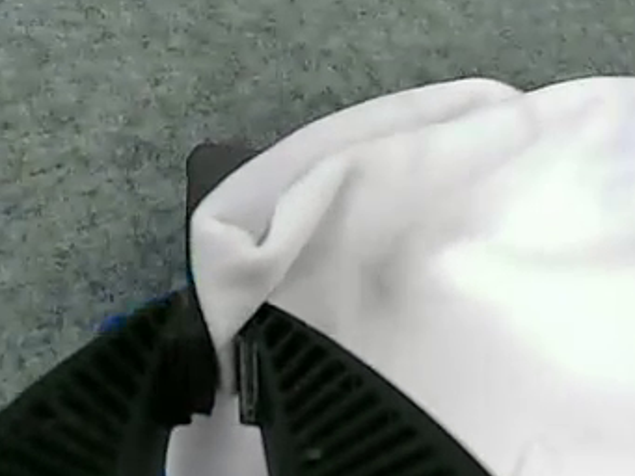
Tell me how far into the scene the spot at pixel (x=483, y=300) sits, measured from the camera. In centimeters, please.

19.6 cm

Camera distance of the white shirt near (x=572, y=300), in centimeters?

20.6 cm

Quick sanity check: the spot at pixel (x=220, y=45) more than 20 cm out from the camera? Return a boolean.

True

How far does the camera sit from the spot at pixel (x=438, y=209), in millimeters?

193 mm

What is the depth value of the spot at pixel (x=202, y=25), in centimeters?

31.3 cm

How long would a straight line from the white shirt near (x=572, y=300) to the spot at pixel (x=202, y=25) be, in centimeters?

17.6 cm

